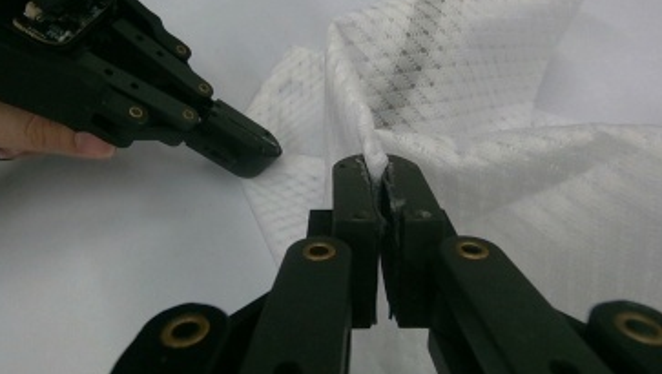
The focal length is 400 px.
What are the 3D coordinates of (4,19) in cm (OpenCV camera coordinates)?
(-11.4, -5.9, 14.2)

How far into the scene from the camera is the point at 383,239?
0.304ft

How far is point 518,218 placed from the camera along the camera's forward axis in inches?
6.98

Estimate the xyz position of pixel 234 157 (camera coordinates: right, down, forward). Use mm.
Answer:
(-47, -14, 198)

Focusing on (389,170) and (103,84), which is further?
(103,84)

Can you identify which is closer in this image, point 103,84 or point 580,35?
point 103,84

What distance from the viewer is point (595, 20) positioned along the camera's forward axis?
8.76 inches

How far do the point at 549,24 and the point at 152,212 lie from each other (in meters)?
0.232

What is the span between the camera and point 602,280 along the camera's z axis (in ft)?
0.546

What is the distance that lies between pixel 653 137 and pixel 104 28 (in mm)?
249

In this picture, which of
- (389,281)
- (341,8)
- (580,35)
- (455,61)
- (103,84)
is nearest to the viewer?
(389,281)

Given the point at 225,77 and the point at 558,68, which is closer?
the point at 558,68

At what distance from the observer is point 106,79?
0.158 m

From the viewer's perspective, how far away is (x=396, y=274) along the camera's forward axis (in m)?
0.082

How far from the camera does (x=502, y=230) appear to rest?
0.177 metres

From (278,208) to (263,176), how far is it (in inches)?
0.87

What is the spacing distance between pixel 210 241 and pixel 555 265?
0.534 ft

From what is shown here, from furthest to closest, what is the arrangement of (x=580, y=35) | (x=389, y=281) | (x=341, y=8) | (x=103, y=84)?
(x=341, y=8)
(x=580, y=35)
(x=103, y=84)
(x=389, y=281)

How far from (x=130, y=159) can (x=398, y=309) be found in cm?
21.0

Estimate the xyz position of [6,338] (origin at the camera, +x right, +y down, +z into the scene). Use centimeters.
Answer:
(-15.7, 7.3, 20.1)

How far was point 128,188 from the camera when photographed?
229mm

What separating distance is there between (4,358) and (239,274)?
4.64 inches

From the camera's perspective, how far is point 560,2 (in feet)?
0.638
